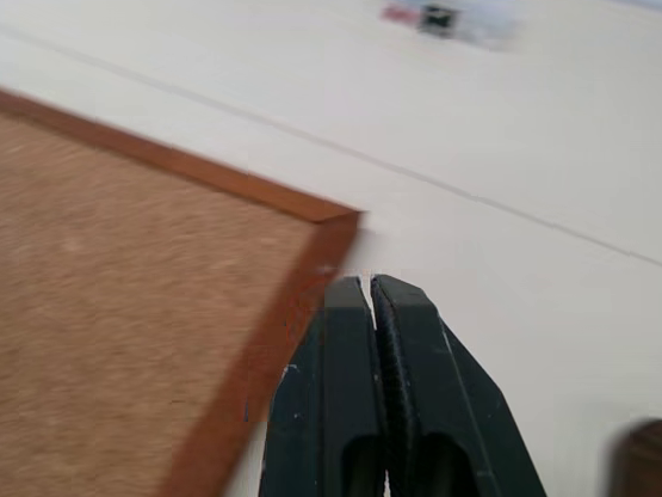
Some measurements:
Query: For this image, determine the depth of pixel (49, 299).
Result: 0.186m
Query: Depth of pixel (248, 364) from the viewer?
Result: 0.177m
Query: From the camera's point of view, is pixel (147, 261) or pixel (65, 342) farther away?
Result: Pixel (147, 261)
Query: From pixel (248, 364), how far is pixel (49, 299)?
Result: 0.087m
Query: For this image, is pixel (42, 170) less than 0.5m away from the camera? (Y/N)
Result: Y
Query: In this picture, how far from the camera is pixel (91, 397)?
Result: 0.162m
Query: Tell me how far into the scene pixel (638, 476) sits, measured from the camera.
Result: 0.166m
Query: Distance from pixel (147, 261) to pixel (638, 476)?
Result: 0.207m
